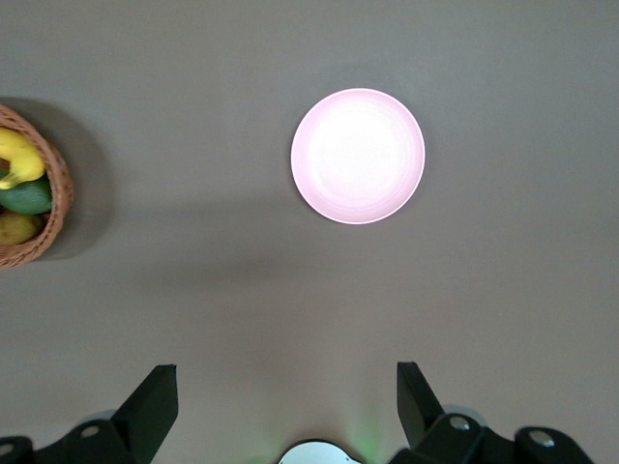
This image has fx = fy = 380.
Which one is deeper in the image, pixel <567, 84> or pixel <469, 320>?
Pixel <469, 320>.
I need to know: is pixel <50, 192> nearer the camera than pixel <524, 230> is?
Yes.
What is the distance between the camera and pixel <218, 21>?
52.7 cm.
